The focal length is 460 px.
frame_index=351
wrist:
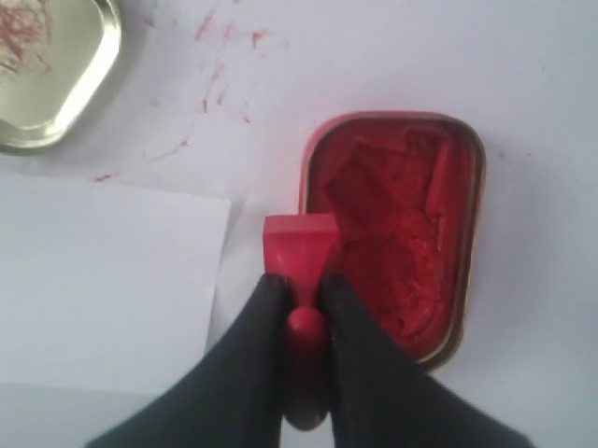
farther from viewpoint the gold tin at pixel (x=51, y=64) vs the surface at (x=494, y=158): The surface at (x=494, y=158)
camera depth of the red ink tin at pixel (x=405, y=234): 0.226 metres
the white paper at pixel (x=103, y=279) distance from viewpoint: 0.217 metres
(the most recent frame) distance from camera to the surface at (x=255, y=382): 0.073 metres
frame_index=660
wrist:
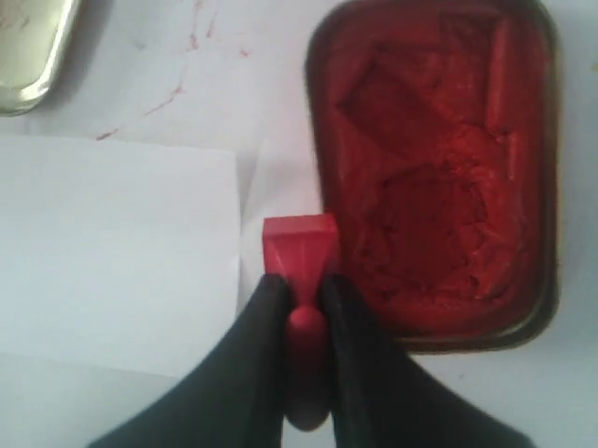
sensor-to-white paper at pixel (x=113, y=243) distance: 0.200 metres
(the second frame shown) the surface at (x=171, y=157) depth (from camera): 0.189 metres
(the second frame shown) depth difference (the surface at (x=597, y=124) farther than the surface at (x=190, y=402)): 0.105 metres
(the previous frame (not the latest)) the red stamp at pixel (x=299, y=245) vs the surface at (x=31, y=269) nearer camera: The red stamp at pixel (x=299, y=245)
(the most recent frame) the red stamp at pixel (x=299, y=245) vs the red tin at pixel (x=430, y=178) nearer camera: The red stamp
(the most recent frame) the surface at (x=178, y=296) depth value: 0.204 metres
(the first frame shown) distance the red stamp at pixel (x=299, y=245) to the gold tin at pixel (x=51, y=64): 0.145 metres
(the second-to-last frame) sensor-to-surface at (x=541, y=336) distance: 0.261 metres
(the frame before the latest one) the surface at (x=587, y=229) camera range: 0.251 metres
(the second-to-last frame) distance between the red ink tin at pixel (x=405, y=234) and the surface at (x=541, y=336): 0.108 metres
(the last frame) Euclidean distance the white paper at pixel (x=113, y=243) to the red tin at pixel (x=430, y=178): 0.135 metres
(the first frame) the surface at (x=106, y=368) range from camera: 0.227 metres
